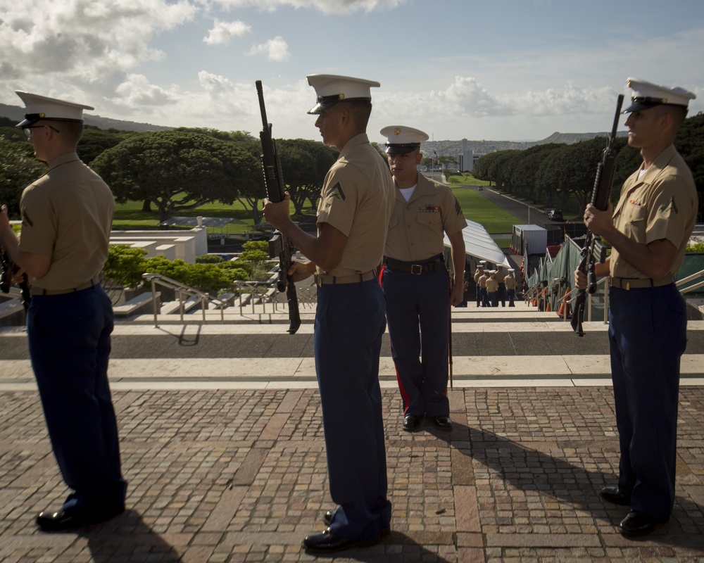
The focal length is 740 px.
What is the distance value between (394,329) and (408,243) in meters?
0.64

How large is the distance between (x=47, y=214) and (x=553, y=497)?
3.11 m

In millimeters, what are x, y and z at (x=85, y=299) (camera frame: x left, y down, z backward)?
(1399, 94, -3863)

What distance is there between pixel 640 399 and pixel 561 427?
1.54 metres

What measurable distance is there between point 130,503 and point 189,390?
2.09m

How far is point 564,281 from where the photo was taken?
14.3 m

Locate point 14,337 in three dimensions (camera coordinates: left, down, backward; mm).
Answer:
(3963, 657, -8641)

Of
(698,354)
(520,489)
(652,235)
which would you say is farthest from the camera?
(698,354)

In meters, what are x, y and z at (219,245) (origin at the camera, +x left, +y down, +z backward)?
(9.00, -2.41, -49.94)

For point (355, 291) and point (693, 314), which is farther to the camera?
point (693, 314)

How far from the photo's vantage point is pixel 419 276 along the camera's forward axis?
530 centimetres

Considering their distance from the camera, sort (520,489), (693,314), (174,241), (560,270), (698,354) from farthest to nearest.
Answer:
(174,241), (560,270), (693,314), (698,354), (520,489)

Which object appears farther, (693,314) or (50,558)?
(693,314)

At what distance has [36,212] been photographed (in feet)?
12.0

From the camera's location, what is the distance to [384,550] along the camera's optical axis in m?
3.65

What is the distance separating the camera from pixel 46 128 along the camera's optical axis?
382cm

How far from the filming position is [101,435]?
3979 millimetres

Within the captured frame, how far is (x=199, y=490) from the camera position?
434 cm

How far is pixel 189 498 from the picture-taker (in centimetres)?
425

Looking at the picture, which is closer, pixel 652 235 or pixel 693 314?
pixel 652 235

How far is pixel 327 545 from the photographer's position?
362cm

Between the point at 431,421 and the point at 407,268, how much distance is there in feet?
3.69

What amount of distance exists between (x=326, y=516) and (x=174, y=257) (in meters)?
26.0
